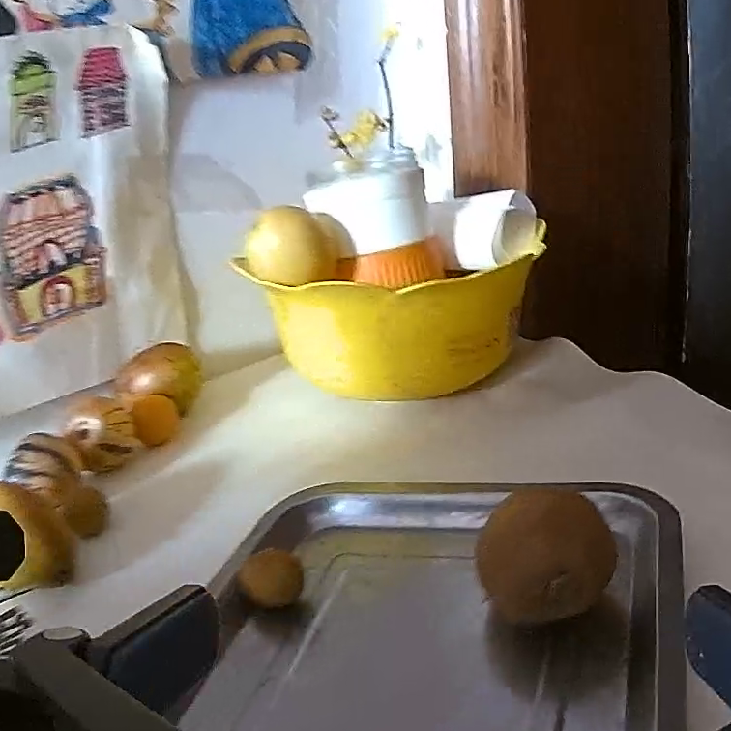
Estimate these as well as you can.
**If an ultrasonic sensor beside the lens pinged both, which echo would return first: the kiwi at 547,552 or the small orange at 155,417? Format: JSON**
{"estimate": "the kiwi"}

**For the kiwi to come early in a sideways sweep across the picture, which side should the sweep start on, left or right? Format: JSON**
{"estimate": "right"}

**Which has fewer pixel columns between it and the image's right edge: the small orange at 155,417 or the pale fruit at 284,247? Format: JSON**
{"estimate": "the pale fruit"}

**Would shoving the small orange at 155,417 rightward bring it closer to the middle of the picture? Format: JSON**
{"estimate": "yes"}

**Is it true or false that the pale fruit at 284,247 lies on the side of the kiwi opposite the right? Format: JSON**
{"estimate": "true"}

**If the items were listed from top to bottom as they appear in the image, would the kiwi come after the pale fruit at 284,247? Format: JSON**
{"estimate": "yes"}

